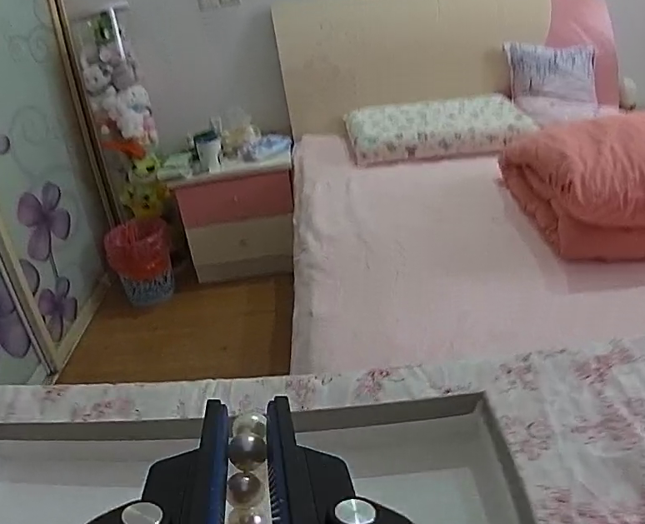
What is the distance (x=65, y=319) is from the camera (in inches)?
67.03

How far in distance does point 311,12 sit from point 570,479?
6.383 ft

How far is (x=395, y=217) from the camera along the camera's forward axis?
1307 millimetres

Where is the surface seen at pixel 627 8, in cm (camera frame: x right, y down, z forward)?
(146.8, -117.2, 187.7)

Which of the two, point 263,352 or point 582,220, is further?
point 263,352

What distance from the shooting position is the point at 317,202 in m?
1.47

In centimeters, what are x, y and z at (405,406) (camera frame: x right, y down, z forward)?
(4.7, 7.9, 27.4)

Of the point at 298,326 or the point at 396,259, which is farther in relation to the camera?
the point at 396,259

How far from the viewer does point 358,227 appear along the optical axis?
1296 mm

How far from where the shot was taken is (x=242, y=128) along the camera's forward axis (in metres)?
1.99

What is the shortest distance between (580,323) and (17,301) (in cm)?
155.7

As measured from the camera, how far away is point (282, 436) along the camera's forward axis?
0.10 m

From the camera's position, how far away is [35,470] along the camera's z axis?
27.3cm

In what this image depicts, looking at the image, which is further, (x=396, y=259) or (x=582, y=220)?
(x=396, y=259)

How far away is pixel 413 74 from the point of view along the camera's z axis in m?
1.94

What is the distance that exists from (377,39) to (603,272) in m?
1.33

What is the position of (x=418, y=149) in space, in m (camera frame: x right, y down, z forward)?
(0.320, -0.366, 1.642)

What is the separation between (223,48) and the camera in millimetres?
1950

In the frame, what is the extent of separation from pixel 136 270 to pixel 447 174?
116.4cm

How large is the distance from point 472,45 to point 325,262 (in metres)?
1.30

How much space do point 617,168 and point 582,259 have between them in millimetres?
213

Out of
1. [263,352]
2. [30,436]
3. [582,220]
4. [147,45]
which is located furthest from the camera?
[147,45]

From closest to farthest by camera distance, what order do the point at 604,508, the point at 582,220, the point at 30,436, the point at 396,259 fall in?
the point at 604,508
the point at 30,436
the point at 582,220
the point at 396,259
